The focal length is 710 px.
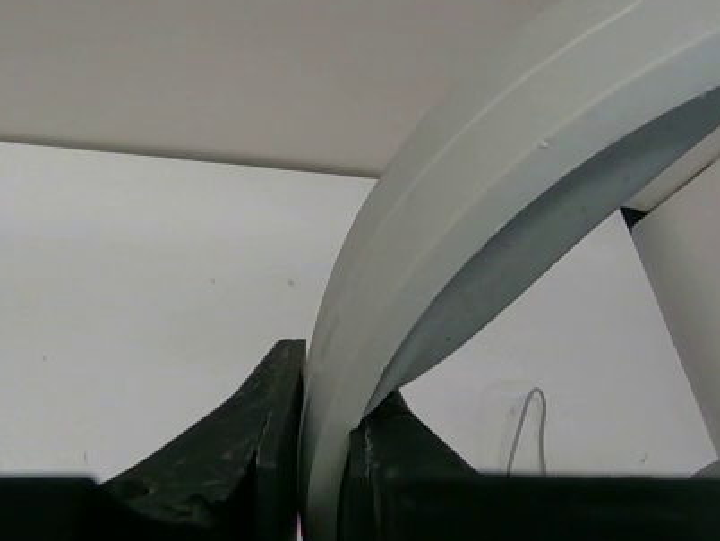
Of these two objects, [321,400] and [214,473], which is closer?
[214,473]

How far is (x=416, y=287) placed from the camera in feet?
0.300

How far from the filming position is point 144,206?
705 mm

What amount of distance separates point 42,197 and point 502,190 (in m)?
0.663

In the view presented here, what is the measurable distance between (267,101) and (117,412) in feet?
1.072

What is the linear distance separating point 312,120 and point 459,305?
2.140 ft

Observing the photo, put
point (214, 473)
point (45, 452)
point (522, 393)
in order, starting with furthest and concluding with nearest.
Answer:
1. point (522, 393)
2. point (45, 452)
3. point (214, 473)

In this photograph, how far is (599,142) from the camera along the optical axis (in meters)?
0.082

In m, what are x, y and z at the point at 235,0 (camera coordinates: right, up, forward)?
(-0.102, 0.221, 0.580)

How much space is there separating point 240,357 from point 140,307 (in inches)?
4.09

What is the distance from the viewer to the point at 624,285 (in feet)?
3.088

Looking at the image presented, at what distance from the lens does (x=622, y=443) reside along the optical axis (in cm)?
80.7

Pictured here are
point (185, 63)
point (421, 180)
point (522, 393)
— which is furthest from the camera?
point (522, 393)

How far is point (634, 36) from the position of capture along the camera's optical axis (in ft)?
0.268

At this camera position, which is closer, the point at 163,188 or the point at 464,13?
the point at 464,13

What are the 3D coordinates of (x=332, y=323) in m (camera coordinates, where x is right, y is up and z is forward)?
(-0.004, -0.008, 0.106)

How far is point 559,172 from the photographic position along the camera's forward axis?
0.277ft

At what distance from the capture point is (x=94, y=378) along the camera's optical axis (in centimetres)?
60.3

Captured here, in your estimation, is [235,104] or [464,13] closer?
[464,13]

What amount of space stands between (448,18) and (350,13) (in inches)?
3.63

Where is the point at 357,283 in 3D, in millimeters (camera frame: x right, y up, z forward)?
(0, -2, 101)

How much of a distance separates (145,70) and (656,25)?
0.615m

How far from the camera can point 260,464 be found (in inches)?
3.16
